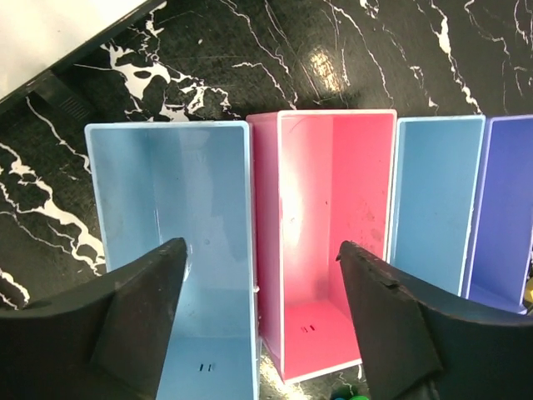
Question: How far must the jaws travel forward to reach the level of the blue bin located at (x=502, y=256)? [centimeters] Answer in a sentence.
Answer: Along the tool axis, the blue bin located at (x=502, y=256) sits beyond the tool tip by 6.8 centimeters.

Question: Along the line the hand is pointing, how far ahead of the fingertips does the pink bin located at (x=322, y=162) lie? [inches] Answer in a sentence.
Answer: In the gripper's forward direction, the gap from the tips to the pink bin located at (x=322, y=162) measures 4.3 inches.

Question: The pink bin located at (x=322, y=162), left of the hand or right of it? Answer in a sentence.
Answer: For alignment with the pink bin located at (x=322, y=162), the direction of travel is right.

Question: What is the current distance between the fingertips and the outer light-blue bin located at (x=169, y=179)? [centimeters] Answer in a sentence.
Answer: The separation between the fingertips and the outer light-blue bin located at (x=169, y=179) measures 10.6 centimeters.

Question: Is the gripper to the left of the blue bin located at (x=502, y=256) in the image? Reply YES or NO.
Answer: YES

